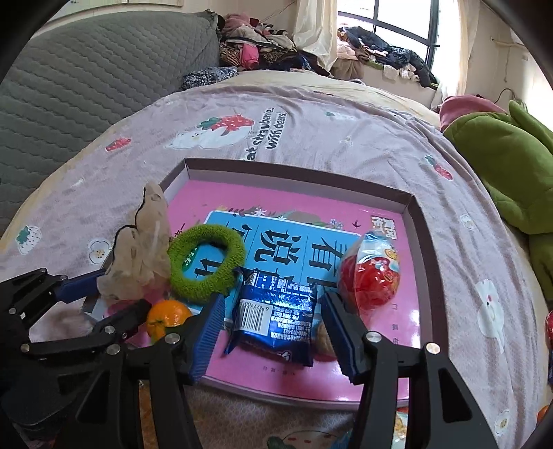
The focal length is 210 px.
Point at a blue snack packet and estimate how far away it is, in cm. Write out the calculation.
Location: (277, 318)
Opposite edges: (232, 310), (312, 322)
Apparent span = √((312 - 232)² + (322 - 310)²) = 81 px
Real span ≈ 5.4 cm
Depth = focal length × real span / apparent span = 210 × 5.4 / 81 = 14.0 cm
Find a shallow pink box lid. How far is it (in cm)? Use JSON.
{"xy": [296, 169], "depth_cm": 23.6}
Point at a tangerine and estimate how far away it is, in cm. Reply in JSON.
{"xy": [167, 316], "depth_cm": 12.4}
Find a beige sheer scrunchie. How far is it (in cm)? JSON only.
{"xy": [142, 255], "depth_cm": 12.6}
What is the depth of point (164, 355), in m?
0.062
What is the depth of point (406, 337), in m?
0.141
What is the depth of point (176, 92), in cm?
79.9
